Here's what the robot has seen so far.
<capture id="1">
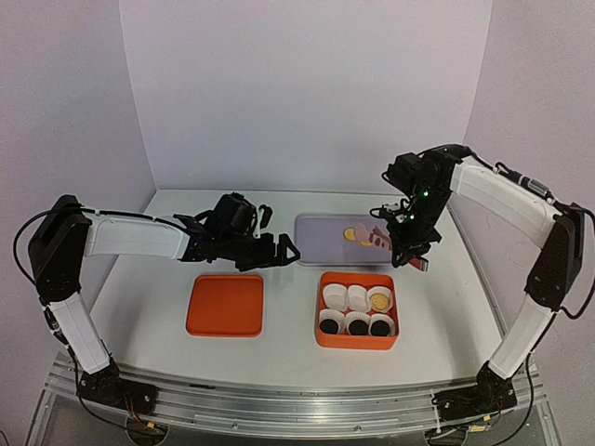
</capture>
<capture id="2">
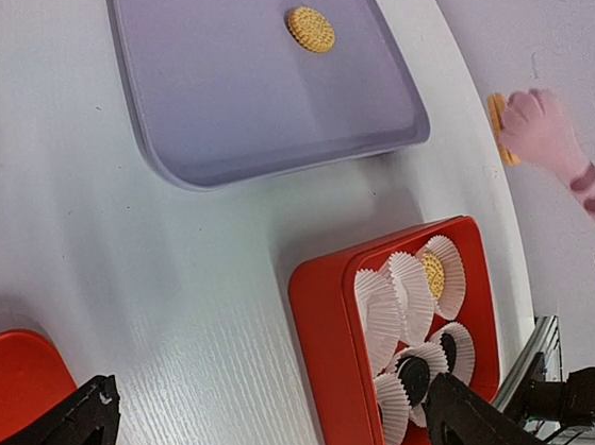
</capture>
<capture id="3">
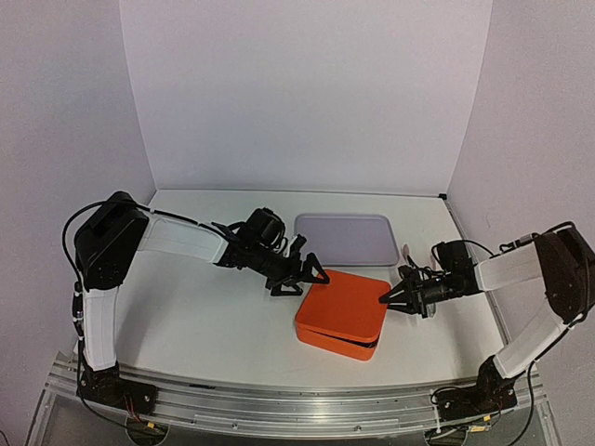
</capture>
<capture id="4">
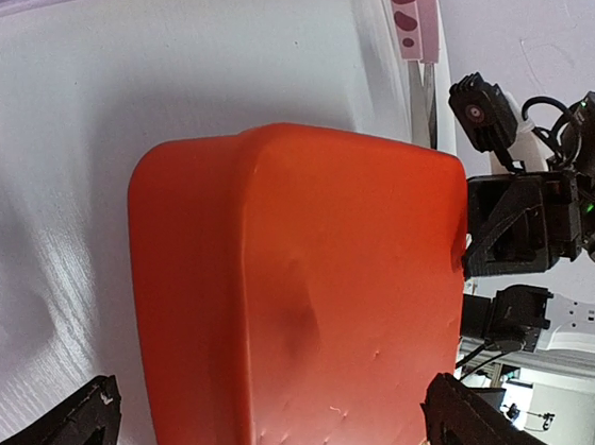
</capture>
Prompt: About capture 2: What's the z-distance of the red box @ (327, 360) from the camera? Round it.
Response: The red box @ (327, 360) sits about 0.22 m away.

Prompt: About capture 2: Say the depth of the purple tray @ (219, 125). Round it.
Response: Close to 0.23 m.

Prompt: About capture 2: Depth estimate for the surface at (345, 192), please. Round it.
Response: That's 0.29 m.

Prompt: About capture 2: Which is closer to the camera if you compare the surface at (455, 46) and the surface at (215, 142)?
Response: Should be the surface at (215, 142).

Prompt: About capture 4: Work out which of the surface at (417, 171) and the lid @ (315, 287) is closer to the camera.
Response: It looks like the lid @ (315, 287) is nearer.

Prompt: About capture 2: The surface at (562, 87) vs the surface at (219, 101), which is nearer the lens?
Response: The surface at (219, 101) is nearer.

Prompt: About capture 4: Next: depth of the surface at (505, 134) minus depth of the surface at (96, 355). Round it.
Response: 0.11 m more distance.

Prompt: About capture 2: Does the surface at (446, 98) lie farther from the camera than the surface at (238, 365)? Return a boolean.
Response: True

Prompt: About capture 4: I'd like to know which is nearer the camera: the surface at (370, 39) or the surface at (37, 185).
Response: It looks like the surface at (37, 185) is nearer.

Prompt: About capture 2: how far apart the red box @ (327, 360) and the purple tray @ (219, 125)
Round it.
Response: ~0.17 m

